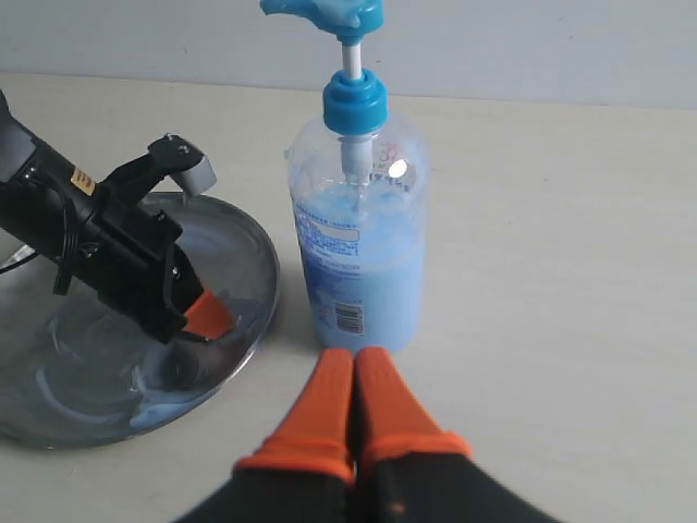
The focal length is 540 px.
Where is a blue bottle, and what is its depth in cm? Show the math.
Location: (358, 251)
Edges: (287, 182), (427, 160)
Apparent size = √((427 - 287)² + (182 - 160)²) = 142 px
Physical size ≈ 8.4 cm
Depth = focal length × physical size / apparent size = 540 × 8.4 / 142 = 31.9 cm
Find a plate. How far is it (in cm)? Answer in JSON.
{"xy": [246, 255], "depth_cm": 49.1}
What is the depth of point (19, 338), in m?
0.447
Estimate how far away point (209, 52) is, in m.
0.675
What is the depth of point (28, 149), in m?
0.309
